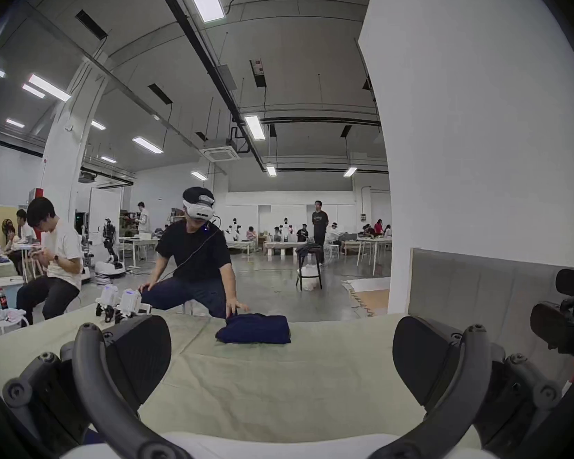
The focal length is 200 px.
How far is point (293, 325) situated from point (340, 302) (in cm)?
182.3

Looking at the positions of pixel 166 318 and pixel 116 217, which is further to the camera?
pixel 116 217

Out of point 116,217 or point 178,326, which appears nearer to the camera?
point 178,326

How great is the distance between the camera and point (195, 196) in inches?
43.53

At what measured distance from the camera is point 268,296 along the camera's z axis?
2885 millimetres

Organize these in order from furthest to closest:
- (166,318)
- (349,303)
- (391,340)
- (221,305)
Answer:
1. (349,303)
2. (221,305)
3. (166,318)
4. (391,340)

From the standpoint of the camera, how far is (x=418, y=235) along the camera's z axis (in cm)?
108.8

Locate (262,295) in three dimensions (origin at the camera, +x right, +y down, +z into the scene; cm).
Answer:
(-37.4, 100.8, 288.5)

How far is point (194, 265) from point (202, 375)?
33.73 inches

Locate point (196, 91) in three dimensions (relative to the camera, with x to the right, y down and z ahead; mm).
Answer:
(-2742, -4217, 4631)

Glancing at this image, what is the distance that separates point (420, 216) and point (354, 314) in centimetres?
146.6

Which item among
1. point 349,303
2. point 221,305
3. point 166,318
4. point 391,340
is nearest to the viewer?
point 391,340

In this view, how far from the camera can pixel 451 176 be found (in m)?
0.74

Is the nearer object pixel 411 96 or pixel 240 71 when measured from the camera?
pixel 411 96

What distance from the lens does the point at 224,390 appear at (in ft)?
1.43

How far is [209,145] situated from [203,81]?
2.00m

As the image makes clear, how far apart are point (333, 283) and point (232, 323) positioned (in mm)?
3002

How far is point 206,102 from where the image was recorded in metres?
5.24

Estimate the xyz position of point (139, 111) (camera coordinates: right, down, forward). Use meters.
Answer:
(-5.115, -4.093, 4.745)

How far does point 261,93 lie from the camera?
514.7 cm

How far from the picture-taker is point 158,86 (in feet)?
13.04

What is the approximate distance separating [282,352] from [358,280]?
10.517ft

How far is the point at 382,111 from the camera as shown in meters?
1.39
